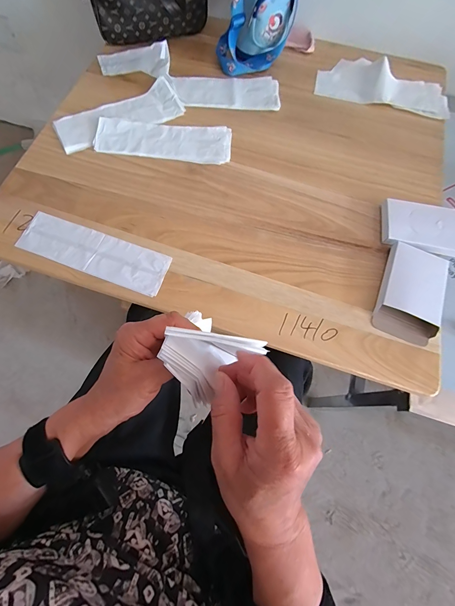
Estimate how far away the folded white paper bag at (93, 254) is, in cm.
48.8
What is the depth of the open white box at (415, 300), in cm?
46.0
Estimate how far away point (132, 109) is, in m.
0.578
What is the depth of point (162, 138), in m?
0.571
